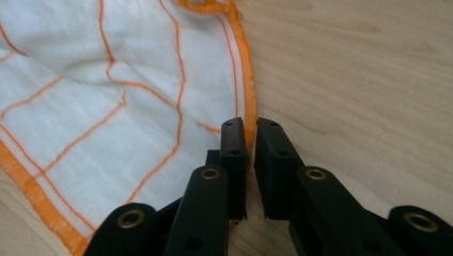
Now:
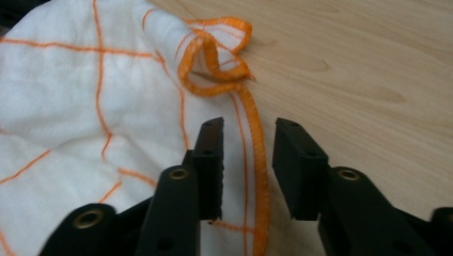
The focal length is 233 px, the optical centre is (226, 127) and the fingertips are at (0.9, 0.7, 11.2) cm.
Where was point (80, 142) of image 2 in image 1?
[86, 66]
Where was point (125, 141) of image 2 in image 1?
[126, 66]
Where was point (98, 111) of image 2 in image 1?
[102, 33]
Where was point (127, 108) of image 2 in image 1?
[128, 31]
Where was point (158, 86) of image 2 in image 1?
[155, 18]
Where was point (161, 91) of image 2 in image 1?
[158, 21]
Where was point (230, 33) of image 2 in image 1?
out of view
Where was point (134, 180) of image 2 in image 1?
[136, 89]
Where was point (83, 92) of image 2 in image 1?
[87, 15]
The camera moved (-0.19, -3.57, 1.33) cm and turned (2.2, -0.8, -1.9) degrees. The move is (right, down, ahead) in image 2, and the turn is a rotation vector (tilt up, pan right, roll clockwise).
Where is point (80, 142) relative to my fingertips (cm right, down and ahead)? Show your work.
Match in image 1: (86, 66)
Lens distortion: small
Without the rotation = (86, 66) rotated by (-2.2, 0.8, 1.9) degrees = (94, 71)
Disparity in y = 71 - 142 = -71 px
Pixels from centre = 71 - 127 = -56 px
Depth = (focal length · move down - pixels from centre · move ahead) / disparity = (233 · (-3.57) - (-56) · 1.33) / (-71) = (-831.81 - (-74.48)) / (-71) = -757.33 / (-71) = 10.7 cm
Right of the camera = (x - centre x) · depth / focal length = (80 - 226) · 10.7 / 233 = -6.7 cm
Down from the camera = (y - centre y) · depth / focal length = (142 - 127) · 10.7 / 233 = 0.7 cm
From the fingertips = (right, down, depth) - fingertips = (-6.7, 0.7, 10.7) - (0.9, 0.7, 11.2) = (-7.6, 0.0, -0.5) cm
If I closed now, would that point be between the fingertips? no
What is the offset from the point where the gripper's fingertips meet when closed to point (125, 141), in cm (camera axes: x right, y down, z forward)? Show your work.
Match in image 1: (126, 66)
Lens distortion: small
Without the rotation = (126, 66) rotated by (-2.2, 0.8, 1.9) degrees = (133, 73)
Disparity in y = 73 - 141 = -68 px
Pixels from centre = 73 - 127 = -54 px
Depth = (focal length · move down - pixels from centre · move ahead) / disparity = (233 · (-3.57) - (-54) · 1.33) / (-68) = (-831.81 - (-71.82)) / (-68) = -759.99 / (-68) = 11.2 cm
Right of the camera = (x - centre x) · depth / focal length = (125 - 226) · 11.2 / 233 = -4.9 cm
Down from the camera = (y - centre y) · depth / focal length = (141 - 127) · 11.2 / 233 = 0.7 cm
From the fingertips = (right, down, depth) - fingertips = (-4.9, 0.7, 11.2) - (0.9, 0.7, 11.2) = (-5.8, 0.0, 0.0) cm
If I closed now, would that point be between the fingertips? no
